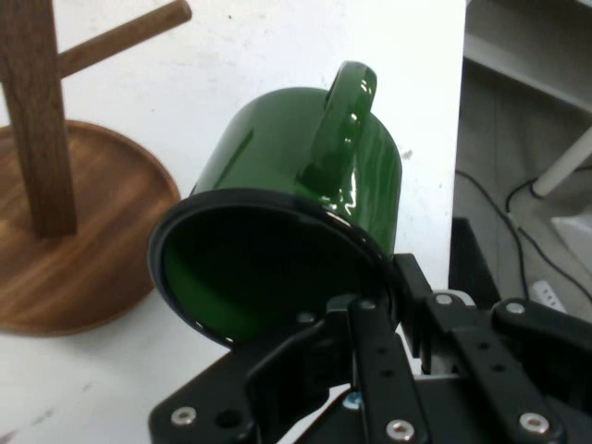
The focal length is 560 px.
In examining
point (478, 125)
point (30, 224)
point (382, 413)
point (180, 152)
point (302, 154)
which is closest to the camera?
point (382, 413)

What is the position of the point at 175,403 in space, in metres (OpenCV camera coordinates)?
(-0.024, 0.036, 0.111)

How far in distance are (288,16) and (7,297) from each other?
343 millimetres

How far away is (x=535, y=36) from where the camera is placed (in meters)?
1.235

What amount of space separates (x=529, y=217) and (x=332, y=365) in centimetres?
124.6

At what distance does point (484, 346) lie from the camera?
121mm

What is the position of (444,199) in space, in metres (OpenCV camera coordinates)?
(0.120, -0.018, 0.457)

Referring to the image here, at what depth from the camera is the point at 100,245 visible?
0.336 meters

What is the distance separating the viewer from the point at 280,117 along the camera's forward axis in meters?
0.195

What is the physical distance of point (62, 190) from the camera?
292 millimetres

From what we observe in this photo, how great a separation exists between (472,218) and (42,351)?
3.490 ft

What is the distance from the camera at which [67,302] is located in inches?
12.35

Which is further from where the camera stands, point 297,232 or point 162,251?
point 297,232

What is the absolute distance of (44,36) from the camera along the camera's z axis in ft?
0.685

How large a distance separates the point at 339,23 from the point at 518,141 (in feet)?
3.323

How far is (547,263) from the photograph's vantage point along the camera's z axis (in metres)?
1.229

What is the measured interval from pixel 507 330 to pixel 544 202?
1.292 meters

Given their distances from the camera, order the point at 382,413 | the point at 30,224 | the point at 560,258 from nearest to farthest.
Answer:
the point at 382,413 < the point at 30,224 < the point at 560,258

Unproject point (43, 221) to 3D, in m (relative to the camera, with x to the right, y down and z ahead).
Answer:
(-0.140, 0.000, 0.313)

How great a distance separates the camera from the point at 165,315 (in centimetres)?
33.5

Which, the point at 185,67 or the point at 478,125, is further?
the point at 478,125

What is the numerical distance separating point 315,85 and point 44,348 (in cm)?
29.5

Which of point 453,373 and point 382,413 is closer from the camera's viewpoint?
point 382,413
